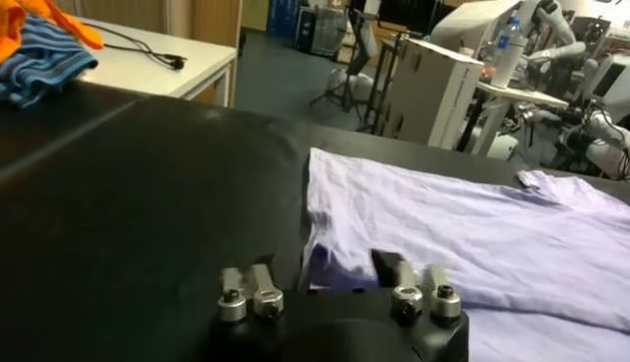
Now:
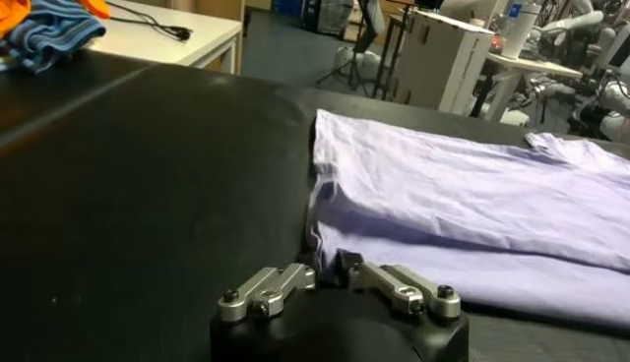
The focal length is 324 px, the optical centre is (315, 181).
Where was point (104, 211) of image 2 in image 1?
[84, 271]
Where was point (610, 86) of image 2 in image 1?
[595, 115]
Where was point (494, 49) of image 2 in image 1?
[484, 78]
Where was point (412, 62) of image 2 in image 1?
[404, 88]
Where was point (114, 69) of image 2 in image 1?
[105, 102]
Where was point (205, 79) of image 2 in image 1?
[197, 112]
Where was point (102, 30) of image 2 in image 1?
[95, 62]
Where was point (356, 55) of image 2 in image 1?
[350, 77]
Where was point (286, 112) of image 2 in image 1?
[279, 150]
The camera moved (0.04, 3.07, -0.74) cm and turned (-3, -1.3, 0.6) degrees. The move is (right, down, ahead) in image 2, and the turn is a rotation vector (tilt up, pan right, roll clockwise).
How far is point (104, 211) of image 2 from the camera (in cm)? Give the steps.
Same point in image 1: (84, 271)
Lens distortion: small
Corrected for the turn = (84, 271) rotated by (3, 1.3, -0.6) degrees = (99, 254)
Parallax in y = 254 - 211 = 43 px
Pixels from centre = 254 - 181 = 73 px
Depth = (focal length × move down - pixels from centre × move ahead) / parallax = (324 × 3.07 - 73 × (-0.74)) / 43 = (994.68 - (-54.02)) / 43 = 1048.7 / 43 = 24.4 cm
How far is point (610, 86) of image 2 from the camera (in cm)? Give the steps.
Same point in image 1: (595, 115)
Lens distortion: small
Corrected for the turn = (595, 115) rotated by (3, 1.3, -0.6) degrees = (611, 92)
Parallax in y = 92 - 86 = 6 px, too small to triangulate
Depth by eye ≈ 141.1 cm
